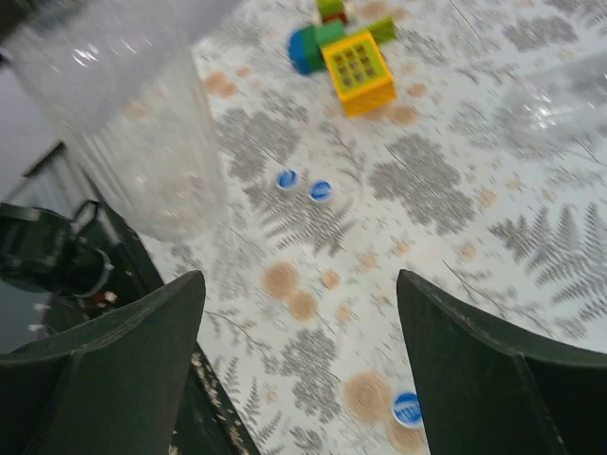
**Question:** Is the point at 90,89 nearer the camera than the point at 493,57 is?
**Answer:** Yes.

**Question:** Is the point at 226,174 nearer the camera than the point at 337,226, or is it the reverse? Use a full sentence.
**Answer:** Between the point at 226,174 and the point at 337,226, the one more in the foreground is the point at 337,226.

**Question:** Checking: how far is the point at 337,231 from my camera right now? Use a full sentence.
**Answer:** The camera is separated from the point at 337,231 by 15.9 inches.

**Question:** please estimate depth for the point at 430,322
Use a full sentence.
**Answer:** The estimated depth of the point at 430,322 from the camera is 4.3 inches.

